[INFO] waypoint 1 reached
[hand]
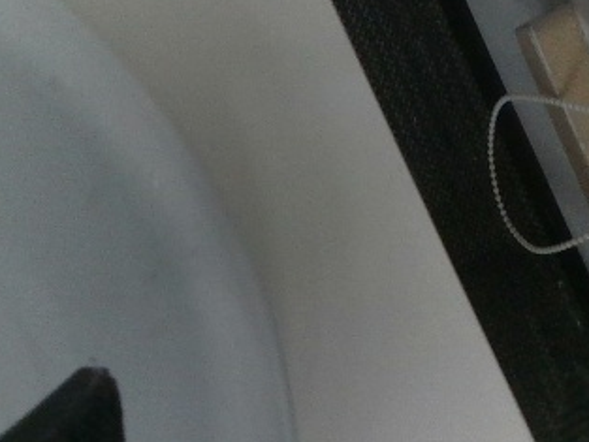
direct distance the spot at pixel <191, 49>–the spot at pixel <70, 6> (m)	0.023
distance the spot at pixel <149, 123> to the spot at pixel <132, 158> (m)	0.007
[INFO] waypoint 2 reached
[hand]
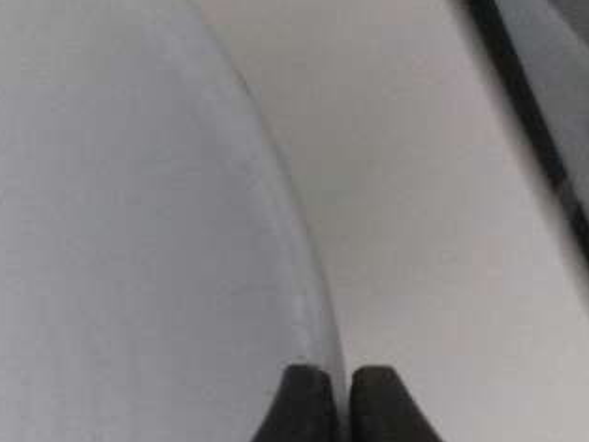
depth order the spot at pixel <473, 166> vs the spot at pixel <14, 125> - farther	spot at pixel <473, 166>
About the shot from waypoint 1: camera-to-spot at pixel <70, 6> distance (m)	0.156
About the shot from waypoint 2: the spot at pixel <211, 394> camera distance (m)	0.144
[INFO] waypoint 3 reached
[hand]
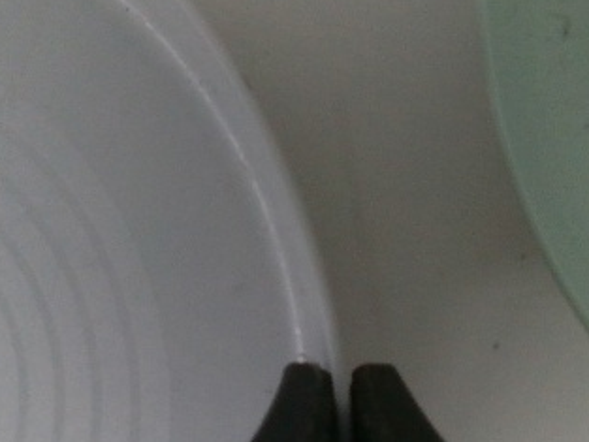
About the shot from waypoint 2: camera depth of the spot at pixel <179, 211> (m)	0.142
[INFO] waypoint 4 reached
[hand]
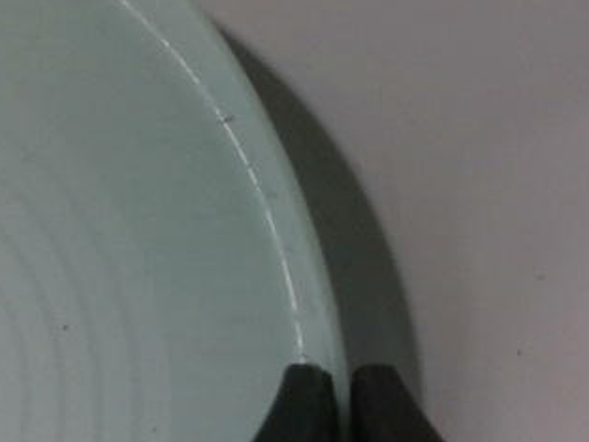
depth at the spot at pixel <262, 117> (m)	0.150
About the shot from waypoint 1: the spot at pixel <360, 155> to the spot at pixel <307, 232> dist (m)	0.018
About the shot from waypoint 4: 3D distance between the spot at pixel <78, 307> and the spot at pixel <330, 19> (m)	0.086
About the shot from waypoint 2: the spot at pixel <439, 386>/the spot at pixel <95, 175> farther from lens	spot at pixel <439, 386>
